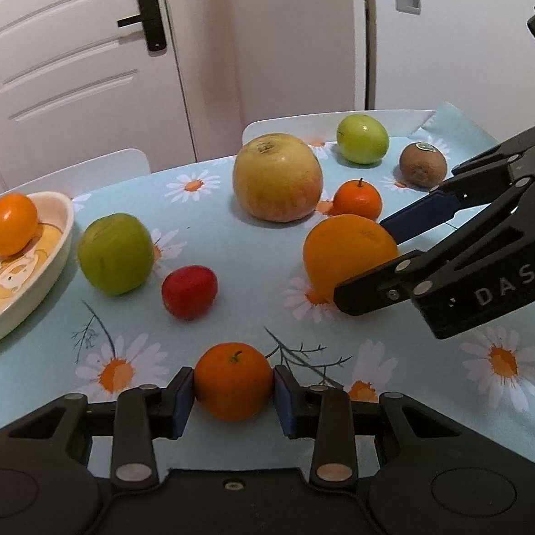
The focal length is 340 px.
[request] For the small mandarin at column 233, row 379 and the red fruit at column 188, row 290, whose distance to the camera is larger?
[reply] the red fruit
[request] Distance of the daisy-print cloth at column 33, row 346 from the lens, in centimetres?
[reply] around 20.6 cm
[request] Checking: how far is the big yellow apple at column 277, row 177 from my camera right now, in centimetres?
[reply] around 22.8 cm
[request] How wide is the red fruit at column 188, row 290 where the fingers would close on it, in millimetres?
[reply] around 33 mm
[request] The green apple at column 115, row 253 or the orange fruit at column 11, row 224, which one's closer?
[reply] the green apple
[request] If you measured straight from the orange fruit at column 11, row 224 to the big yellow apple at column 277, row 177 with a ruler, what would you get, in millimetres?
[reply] around 227 mm
